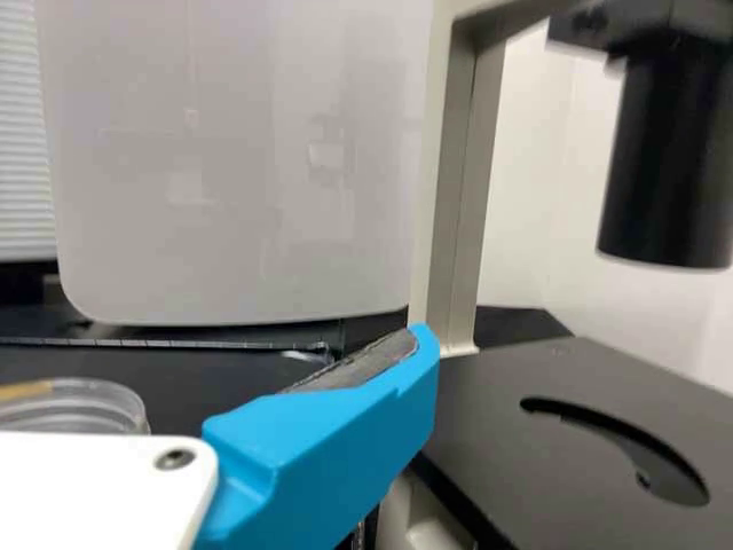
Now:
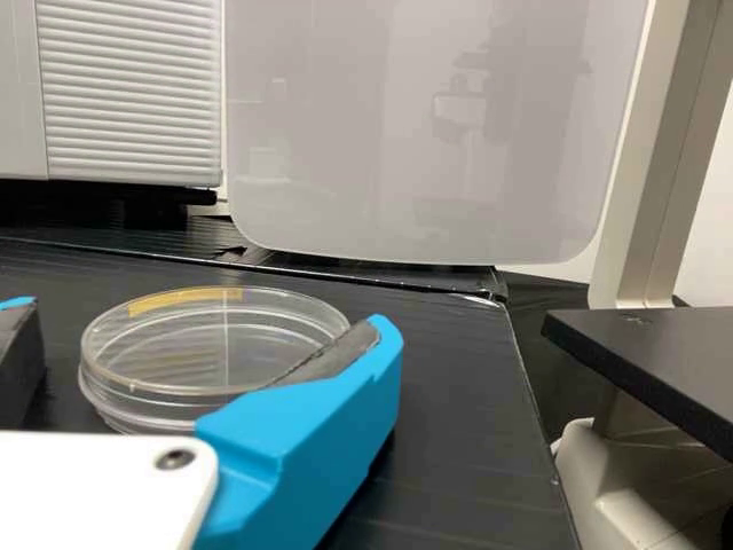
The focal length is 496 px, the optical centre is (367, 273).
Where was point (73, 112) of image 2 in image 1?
out of view
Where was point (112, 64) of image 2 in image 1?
out of view
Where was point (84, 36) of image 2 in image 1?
out of view
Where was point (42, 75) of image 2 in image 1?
out of view
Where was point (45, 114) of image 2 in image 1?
out of view
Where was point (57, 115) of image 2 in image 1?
out of view
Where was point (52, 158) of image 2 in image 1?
out of view
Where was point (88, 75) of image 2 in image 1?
out of view
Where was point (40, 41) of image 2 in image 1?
out of view
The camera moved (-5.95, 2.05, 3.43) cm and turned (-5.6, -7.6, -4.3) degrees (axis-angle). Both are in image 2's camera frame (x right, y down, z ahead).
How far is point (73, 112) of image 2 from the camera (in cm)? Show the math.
Match in image 1: out of view, so can't triangulate
Estimated depth ≈ 36.2 cm
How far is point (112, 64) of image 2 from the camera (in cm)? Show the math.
Match in image 1: out of view, so can't triangulate
Estimated depth ≈ 36.0 cm
